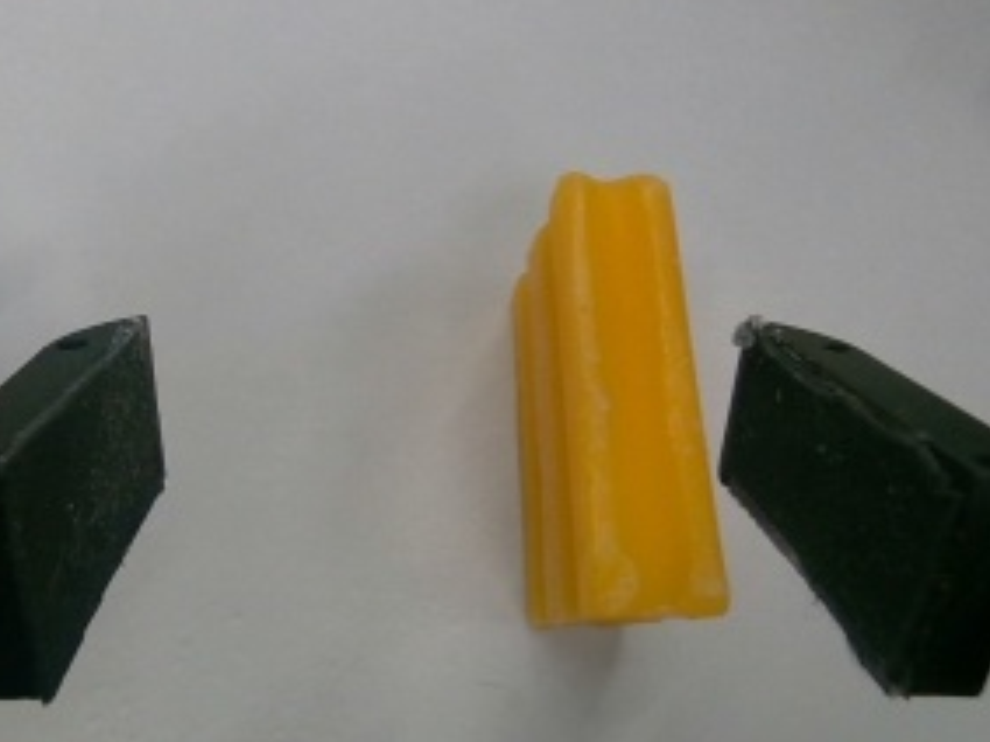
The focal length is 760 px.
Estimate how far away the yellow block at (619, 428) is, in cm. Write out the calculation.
Physical size ≈ 10.4 cm
Edge pixels: (608, 181), (628, 622)
Apparent size = sqrt((628 - 608)^2 + (622 - 181)^2) = 441 px
Distance = focal length * physical size / apparent size = 760 * 10.4 / 441 = 17.9 cm
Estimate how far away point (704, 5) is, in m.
0.297
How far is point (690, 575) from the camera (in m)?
0.154
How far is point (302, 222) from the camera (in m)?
0.261
